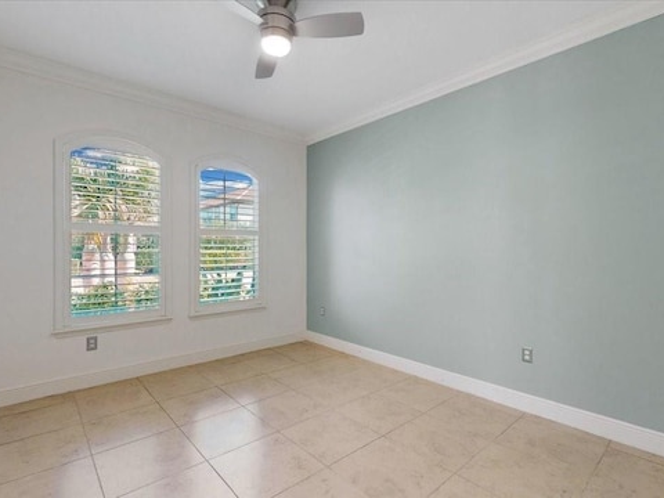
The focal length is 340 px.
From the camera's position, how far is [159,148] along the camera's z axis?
342 cm

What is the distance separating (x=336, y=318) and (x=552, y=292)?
7.84 ft

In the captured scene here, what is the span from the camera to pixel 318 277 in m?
4.61

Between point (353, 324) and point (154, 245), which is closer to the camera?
point (154, 245)

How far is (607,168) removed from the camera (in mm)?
2379

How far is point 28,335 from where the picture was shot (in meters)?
2.72

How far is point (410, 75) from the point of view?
3124mm

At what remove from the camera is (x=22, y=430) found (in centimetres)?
229

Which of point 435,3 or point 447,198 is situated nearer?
point 435,3

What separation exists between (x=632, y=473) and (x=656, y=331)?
846mm

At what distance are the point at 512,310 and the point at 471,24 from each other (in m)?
2.15

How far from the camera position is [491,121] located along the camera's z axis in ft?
9.66

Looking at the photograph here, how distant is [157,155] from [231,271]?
1.50 meters

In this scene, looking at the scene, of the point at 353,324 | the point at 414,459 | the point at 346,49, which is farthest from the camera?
the point at 353,324

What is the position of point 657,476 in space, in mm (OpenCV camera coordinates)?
(1809, 1269, 1998)

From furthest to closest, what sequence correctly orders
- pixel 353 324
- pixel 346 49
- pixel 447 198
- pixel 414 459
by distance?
pixel 353 324, pixel 447 198, pixel 346 49, pixel 414 459

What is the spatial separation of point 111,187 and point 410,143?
2.96m

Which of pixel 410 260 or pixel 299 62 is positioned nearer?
pixel 299 62

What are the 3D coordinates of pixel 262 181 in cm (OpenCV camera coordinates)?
(-90, -85, 429)

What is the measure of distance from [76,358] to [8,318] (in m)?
0.62

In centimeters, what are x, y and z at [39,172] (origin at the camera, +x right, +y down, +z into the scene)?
(-247, -65, 277)

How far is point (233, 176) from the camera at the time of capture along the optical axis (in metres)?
4.08

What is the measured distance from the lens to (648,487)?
191cm
